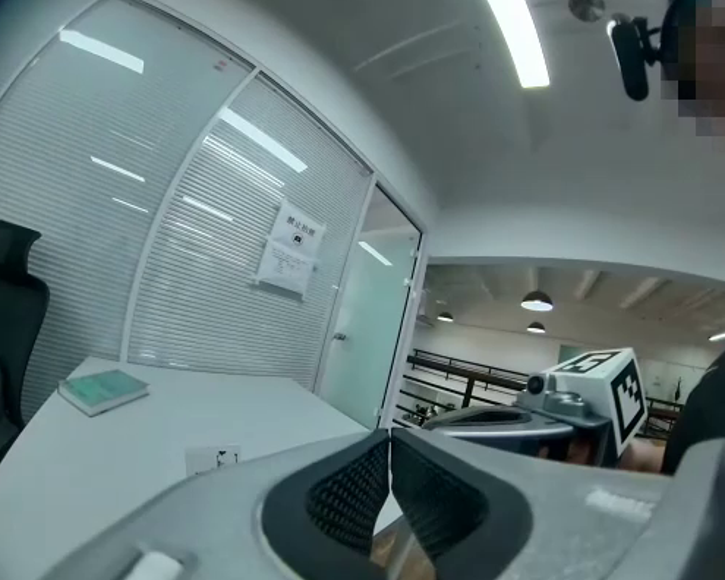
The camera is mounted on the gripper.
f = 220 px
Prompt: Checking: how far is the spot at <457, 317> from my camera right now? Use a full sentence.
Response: The distance from the camera to the spot at <457, 317> is 5.33 metres.

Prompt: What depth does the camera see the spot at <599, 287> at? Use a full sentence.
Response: The spot at <599, 287> sits 3.79 metres from the camera.

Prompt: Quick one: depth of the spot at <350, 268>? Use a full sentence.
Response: The distance from the camera to the spot at <350, 268> is 1.68 metres.

